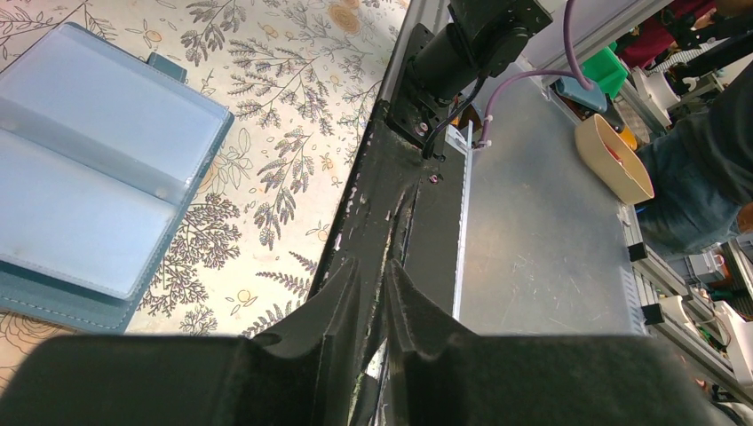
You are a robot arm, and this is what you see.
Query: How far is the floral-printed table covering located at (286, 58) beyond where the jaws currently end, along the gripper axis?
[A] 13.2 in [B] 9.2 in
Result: [B]
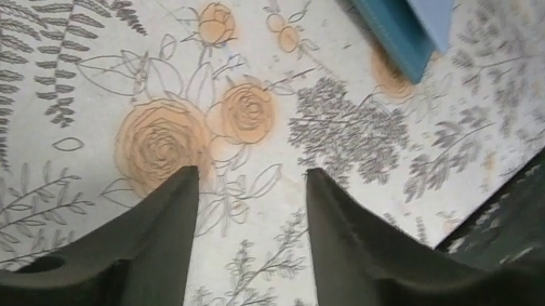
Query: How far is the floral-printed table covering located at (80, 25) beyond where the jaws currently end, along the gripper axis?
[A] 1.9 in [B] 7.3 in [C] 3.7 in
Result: [A]
